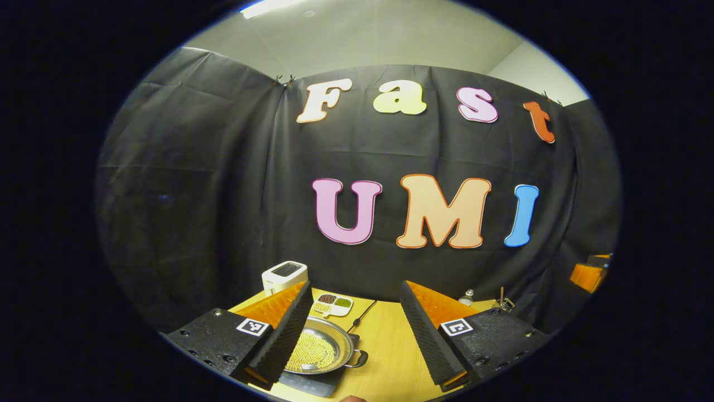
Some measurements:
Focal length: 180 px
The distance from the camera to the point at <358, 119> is 27.7 inches.
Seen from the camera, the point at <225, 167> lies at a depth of 25.7 inches.
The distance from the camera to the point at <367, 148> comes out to 27.1 inches.
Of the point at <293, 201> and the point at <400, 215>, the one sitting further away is the point at <293, 201>.
